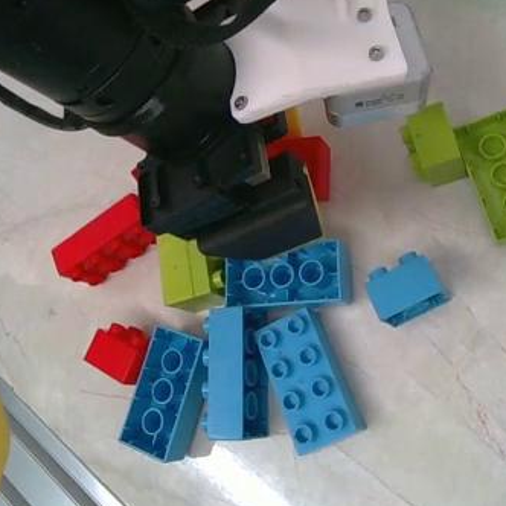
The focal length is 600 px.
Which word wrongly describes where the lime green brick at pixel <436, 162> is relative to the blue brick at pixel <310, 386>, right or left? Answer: left
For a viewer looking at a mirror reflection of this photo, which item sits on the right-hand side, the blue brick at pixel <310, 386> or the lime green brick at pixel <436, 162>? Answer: the blue brick
